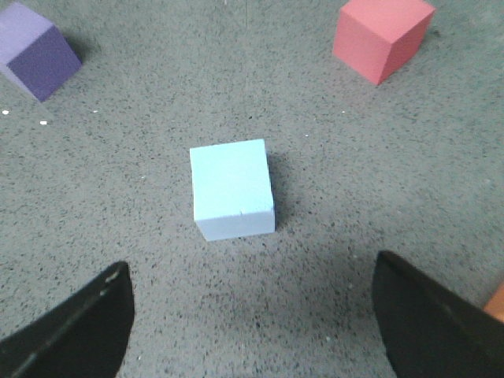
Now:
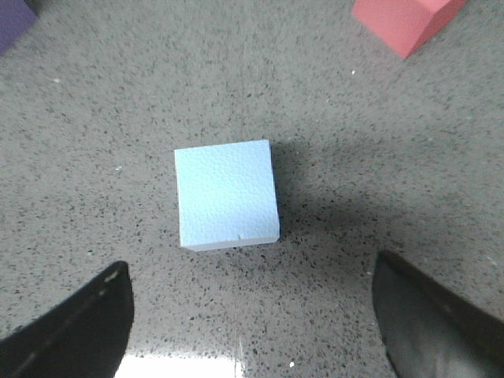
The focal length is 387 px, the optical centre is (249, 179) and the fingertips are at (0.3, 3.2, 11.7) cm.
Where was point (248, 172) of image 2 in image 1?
[248, 163]
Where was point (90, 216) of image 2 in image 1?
[120, 215]
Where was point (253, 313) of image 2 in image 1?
[256, 291]
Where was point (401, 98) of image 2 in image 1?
[375, 116]
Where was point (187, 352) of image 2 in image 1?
[199, 326]
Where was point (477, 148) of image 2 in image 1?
[442, 152]
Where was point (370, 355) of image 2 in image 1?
[359, 326]
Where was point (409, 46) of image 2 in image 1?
[378, 74]
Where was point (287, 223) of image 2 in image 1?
[283, 216]
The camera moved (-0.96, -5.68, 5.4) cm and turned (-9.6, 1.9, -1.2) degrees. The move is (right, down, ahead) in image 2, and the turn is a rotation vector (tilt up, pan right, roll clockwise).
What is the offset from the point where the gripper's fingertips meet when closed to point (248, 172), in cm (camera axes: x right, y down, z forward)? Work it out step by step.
Match in image 1: (248, 163)
Lens distortion: small
With the camera's turn undone = (248, 163) rotated by (9.6, -1.9, 1.2) degrees = (236, 97)
Disparity in y = 97 - 172 = -75 px
Pixels from centre = 97 - 179 = -82 px
Depth = (focal length * move down - pixels from centre * move ahead) / disparity = (387 * (-5.68) - (-82) * 5.4) / (-75) = (-2198.16 - (-442.8)) / (-75) = -1755.36 / (-75) = 23.4 cm
Right of the camera = (x - centre x) * depth / focal length = (248 - 249) * 23.4 / 387 = -0.1 cm
Down from the camera = (y - centre y) * depth / focal length = (172 - 179) * 23.4 / 387 = -0.4 cm
From the fingertips = (right, down, depth) - fingertips = (-0.1, -0.4, 23.4) - (0.3, 3.2, 11.7) = (-0.4, -3.6, 11.7) cm
Between the fingers? no
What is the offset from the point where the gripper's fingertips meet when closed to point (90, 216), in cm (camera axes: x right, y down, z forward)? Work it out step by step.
Match in image 1: (120, 215)
Lens distortion: small
With the camera's turn undone = (120, 215) rotated by (9.6, -1.9, 1.2) degrees = (106, 147)
Disparity in y = 147 - 216 = -69 px
Pixels from centre = 147 - 179 = -32 px
Depth = (focal length * move down - pixels from centre * move ahead) / disparity = (387 * (-5.68) - (-32) * 5.4) / (-69) = (-2198.16 - (-172.8)) / (-69) = -2025.36 / (-69) = 29.4 cm
Right of the camera = (x - centre x) * depth / focal length = (90 - 249) * 29.4 / 387 = -12.1 cm
Down from the camera = (y - centre y) * depth / focal length = (216 - 179) * 29.4 / 387 = 2.8 cm
From the fingertips = (right, down, depth) - fingertips = (-12.1, 2.8, 29.4) - (0.3, 3.2, 11.7) = (-12.4, -0.4, 17.7) cm
Between the fingers? no
